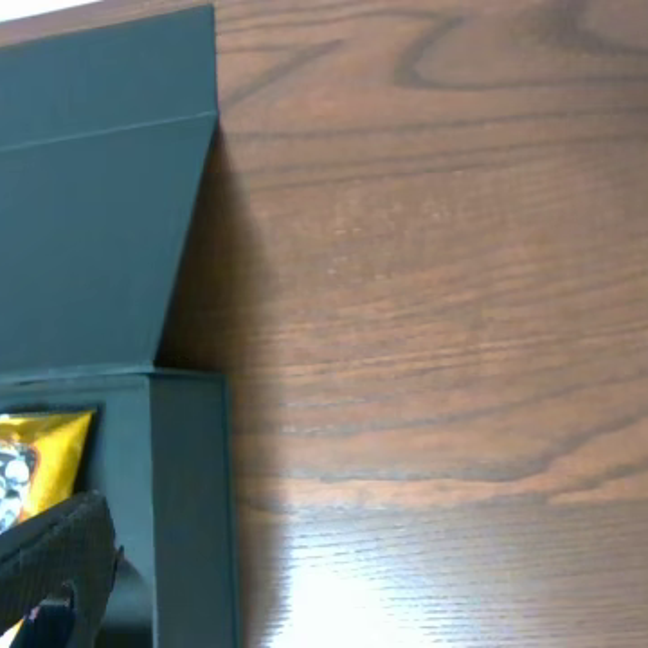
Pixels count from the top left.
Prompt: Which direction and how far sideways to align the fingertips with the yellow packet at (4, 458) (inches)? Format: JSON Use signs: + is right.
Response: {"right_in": -8.7}

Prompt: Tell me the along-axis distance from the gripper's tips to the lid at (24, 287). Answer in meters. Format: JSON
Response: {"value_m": 0.223}

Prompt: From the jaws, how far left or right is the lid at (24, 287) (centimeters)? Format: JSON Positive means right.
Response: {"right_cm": -20.1}

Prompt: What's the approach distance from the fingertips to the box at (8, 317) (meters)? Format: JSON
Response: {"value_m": 0.206}

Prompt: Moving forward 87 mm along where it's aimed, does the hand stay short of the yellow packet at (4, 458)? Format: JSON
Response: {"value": true}

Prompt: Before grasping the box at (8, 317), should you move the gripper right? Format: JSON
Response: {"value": false}

